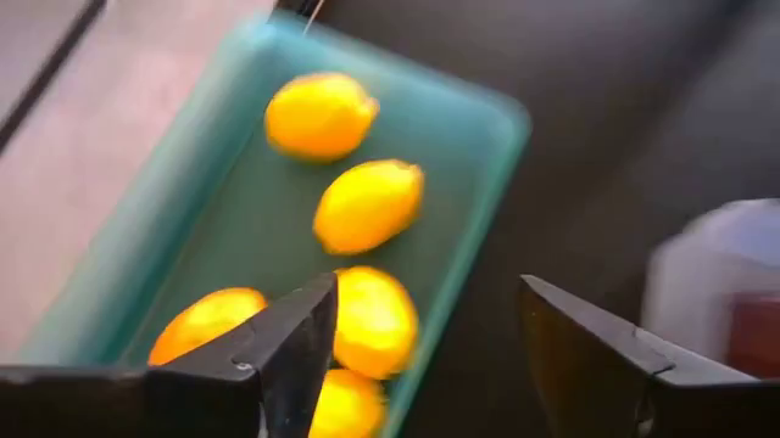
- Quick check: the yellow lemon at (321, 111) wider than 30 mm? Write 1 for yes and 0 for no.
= 1
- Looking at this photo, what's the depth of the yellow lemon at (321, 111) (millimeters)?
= 224
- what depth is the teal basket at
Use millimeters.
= 255
